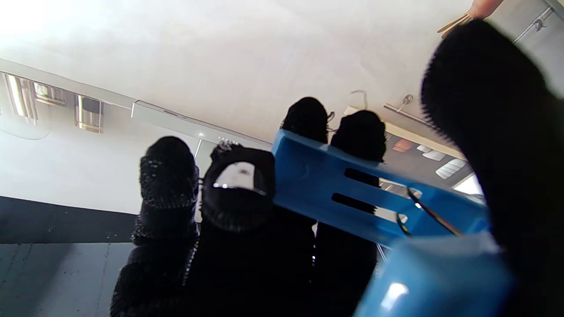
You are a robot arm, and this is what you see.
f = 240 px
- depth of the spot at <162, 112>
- Its depth is about 26.2 inches.
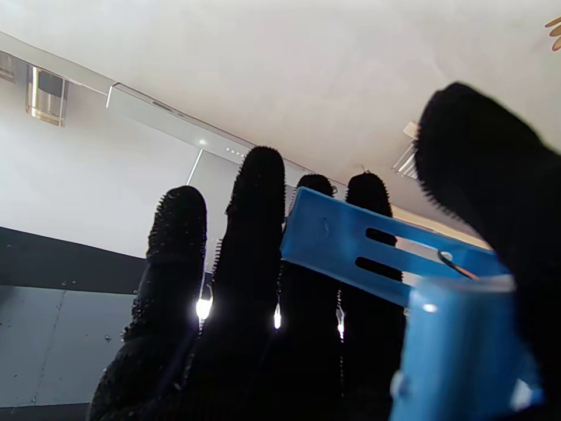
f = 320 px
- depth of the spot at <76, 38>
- Its depth is about 22.1 inches.
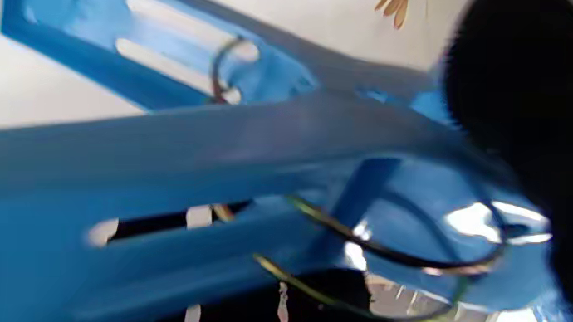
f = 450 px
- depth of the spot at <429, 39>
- Its depth is about 32.2 inches.
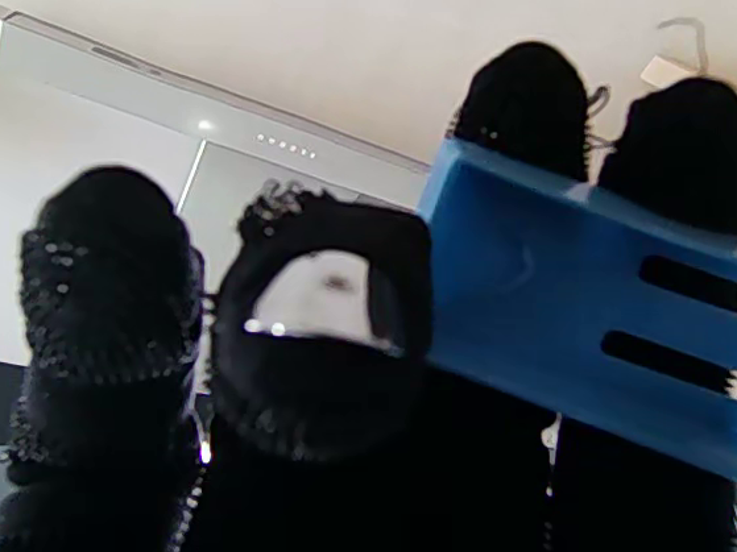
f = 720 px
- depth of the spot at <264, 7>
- Its depth is about 25.1 inches.
